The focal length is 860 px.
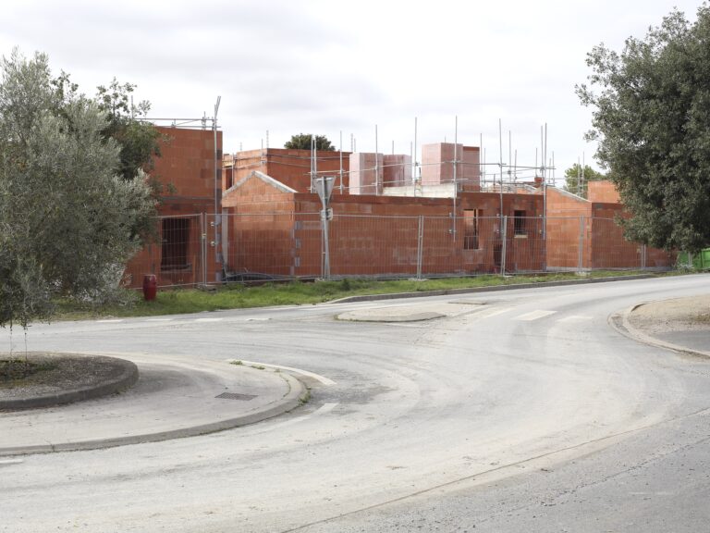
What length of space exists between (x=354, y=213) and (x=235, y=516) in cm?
2595

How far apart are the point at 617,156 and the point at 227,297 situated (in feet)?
38.9

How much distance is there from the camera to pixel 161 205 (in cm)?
2656

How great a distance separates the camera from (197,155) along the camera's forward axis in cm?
2823

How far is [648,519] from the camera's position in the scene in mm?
5629

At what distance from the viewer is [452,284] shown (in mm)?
28672

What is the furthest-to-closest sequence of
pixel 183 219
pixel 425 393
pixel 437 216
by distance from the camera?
1. pixel 437 216
2. pixel 183 219
3. pixel 425 393

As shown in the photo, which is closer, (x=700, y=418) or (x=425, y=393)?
(x=700, y=418)

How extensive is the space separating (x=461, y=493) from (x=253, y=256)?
24870 mm

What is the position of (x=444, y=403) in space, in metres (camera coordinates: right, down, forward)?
(1.03, 1.59, 9.93)

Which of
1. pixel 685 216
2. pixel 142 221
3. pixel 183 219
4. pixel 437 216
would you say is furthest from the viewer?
pixel 437 216

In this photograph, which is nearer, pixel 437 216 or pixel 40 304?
pixel 40 304

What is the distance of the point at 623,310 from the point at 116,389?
1427 centimetres

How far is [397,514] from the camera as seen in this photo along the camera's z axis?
5.79 meters

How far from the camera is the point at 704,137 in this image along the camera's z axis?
1538 centimetres

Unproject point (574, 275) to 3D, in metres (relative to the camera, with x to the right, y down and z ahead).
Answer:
(8.59, 0.34, 33.53)

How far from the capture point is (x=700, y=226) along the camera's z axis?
53.8ft

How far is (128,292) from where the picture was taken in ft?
35.5

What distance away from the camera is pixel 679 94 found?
1648 centimetres

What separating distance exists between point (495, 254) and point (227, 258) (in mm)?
11539

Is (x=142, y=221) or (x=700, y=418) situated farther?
(x=142, y=221)

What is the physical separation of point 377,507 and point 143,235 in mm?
17271

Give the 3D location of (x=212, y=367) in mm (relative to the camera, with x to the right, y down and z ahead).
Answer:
(-2033, 1441, 12203)
